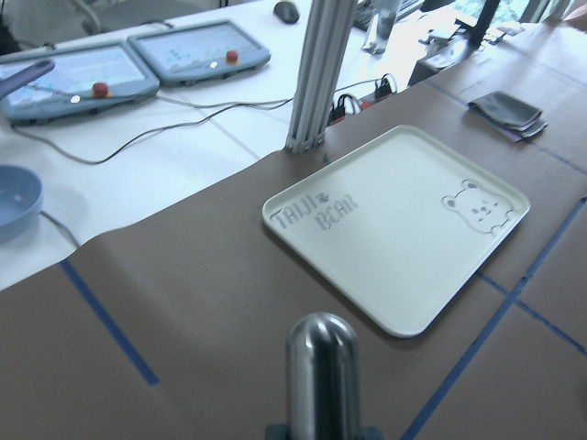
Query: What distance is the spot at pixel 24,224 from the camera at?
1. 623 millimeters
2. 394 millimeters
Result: 1
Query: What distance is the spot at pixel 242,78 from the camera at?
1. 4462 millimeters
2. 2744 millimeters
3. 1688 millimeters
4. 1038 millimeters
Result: 4
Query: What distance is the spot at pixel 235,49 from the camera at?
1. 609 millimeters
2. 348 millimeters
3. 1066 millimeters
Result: 3
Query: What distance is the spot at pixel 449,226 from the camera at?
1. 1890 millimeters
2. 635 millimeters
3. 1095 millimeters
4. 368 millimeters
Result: 2
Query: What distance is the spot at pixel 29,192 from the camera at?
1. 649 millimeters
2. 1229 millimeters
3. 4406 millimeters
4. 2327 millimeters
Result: 1
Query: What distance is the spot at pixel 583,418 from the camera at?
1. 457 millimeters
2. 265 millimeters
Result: 1
